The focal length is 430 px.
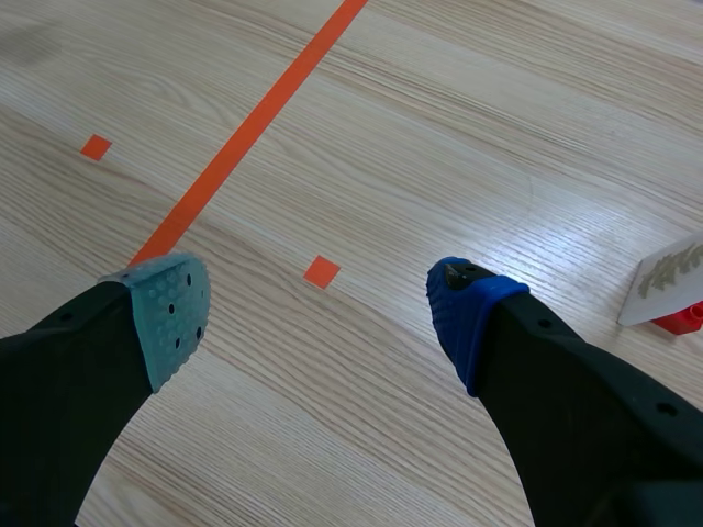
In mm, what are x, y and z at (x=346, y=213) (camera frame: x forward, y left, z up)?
(329, 9, 36)

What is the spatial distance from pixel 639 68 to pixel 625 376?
16.17 inches

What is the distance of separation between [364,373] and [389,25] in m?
0.32

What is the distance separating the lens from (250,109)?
14.36 inches

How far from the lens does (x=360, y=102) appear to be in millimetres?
366

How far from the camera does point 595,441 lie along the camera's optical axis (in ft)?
0.24

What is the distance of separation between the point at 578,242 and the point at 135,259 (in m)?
0.33

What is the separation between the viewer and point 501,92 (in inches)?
14.46

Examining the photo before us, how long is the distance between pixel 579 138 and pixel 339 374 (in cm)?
26.9

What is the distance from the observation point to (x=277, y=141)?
1.158 feet

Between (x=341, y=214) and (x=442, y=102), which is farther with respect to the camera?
(x=442, y=102)

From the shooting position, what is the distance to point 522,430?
94mm

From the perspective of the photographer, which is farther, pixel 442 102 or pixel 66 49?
pixel 66 49

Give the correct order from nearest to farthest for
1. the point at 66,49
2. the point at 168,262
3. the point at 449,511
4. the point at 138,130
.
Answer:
1. the point at 168,262
2. the point at 449,511
3. the point at 138,130
4. the point at 66,49

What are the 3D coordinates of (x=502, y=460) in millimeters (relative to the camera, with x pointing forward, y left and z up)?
(267, -90, -125)

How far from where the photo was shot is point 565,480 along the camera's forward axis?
80 millimetres

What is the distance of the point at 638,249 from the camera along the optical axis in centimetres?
31.4

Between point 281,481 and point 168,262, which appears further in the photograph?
point 281,481

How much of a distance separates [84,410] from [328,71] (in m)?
0.35

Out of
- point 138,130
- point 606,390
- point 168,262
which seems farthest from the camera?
point 138,130

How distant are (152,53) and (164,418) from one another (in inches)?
12.59

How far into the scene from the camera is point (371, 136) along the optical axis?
1.160 ft

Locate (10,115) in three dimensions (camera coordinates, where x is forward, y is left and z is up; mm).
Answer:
(364, 299, 125)
